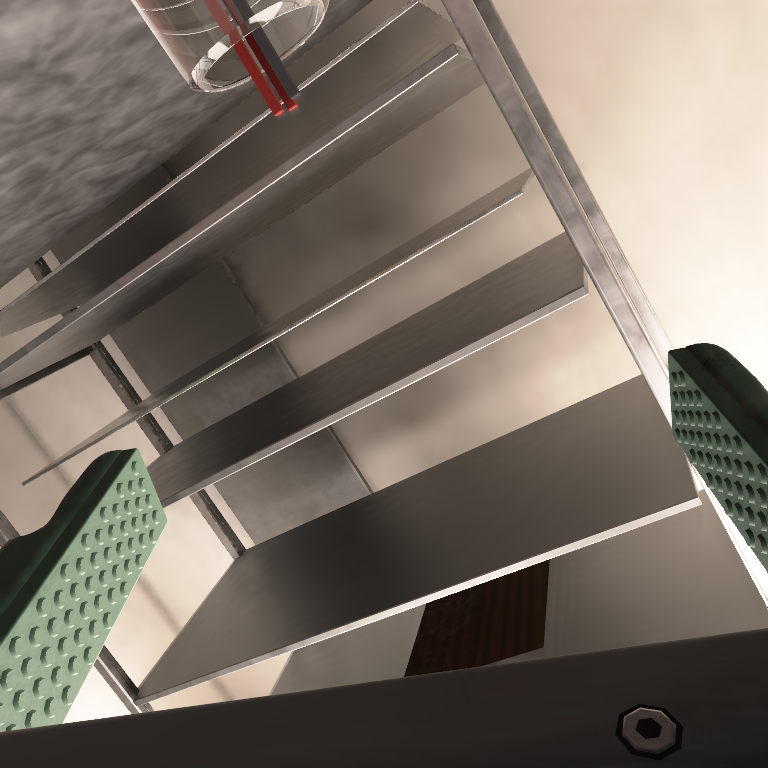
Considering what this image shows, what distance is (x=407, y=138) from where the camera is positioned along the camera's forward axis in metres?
1.907

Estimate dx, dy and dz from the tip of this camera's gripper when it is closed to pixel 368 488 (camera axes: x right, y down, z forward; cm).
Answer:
(-5.3, 32.4, 215.9)

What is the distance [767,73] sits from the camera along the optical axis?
165.6 centimetres

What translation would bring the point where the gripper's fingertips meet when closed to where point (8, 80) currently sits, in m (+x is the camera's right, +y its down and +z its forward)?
(-0.356, -0.297, 0.521)

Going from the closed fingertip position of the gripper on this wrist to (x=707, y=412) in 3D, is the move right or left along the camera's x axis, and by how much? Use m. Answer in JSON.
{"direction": "right", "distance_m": 0.052}

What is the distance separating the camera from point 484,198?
1512mm

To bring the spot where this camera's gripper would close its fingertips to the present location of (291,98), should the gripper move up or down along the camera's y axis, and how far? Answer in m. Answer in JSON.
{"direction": "up", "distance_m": 0.228}

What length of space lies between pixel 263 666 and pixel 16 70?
2478mm

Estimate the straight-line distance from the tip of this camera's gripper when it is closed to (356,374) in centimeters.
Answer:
136.1

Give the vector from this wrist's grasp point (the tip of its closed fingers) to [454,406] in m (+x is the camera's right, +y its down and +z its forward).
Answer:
(0.208, 0.055, 1.997)

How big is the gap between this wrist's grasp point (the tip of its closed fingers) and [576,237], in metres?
0.993

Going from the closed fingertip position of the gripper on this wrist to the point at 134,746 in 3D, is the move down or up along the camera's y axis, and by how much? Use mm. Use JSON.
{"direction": "down", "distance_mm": 20}

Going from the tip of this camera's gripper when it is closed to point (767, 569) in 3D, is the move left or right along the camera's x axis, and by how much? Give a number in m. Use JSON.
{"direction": "right", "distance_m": 0.054}

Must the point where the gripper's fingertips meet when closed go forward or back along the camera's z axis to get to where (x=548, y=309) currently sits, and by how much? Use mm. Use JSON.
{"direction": "forward", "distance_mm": 969}

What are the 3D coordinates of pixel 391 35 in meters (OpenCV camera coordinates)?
(0.012, -0.561, 1.155)

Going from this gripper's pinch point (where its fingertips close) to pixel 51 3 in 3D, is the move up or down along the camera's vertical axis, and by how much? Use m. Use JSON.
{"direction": "up", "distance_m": 0.327}

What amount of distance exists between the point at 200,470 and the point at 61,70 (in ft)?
3.099

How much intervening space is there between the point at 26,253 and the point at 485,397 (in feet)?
4.180

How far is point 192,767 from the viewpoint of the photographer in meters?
0.060

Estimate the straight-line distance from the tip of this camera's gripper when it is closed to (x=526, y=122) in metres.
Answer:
0.986
